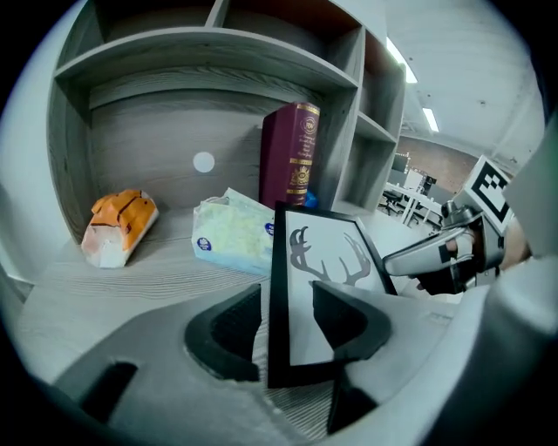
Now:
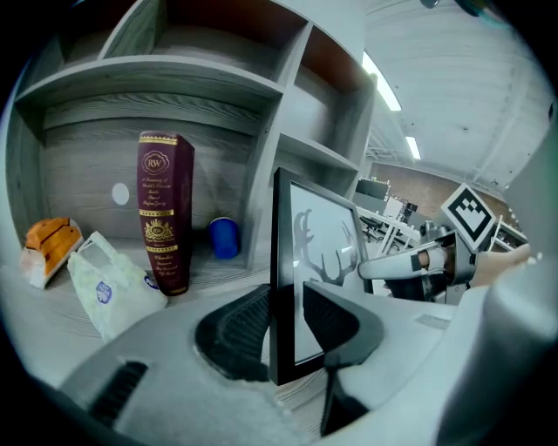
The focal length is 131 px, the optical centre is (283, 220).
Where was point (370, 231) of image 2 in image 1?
[390, 204]
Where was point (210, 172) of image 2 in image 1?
hidden
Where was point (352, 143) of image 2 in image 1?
[389, 120]
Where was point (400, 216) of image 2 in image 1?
[420, 188]
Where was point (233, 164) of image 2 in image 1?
hidden
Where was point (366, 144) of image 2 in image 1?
[401, 122]
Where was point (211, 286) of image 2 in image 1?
hidden
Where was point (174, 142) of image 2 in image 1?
[318, 114]
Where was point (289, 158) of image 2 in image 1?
hidden
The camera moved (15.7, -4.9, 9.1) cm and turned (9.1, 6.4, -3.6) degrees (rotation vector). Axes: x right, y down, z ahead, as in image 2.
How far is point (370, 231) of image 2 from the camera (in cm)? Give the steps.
In image 1: (390, 204)
Lens distortion: too large to triangulate
Depth by eye ≈ 315.0 cm
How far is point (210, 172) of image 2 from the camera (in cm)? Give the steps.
In image 1: hidden, so can't triangulate
Depth by eye ≈ 26.8 cm
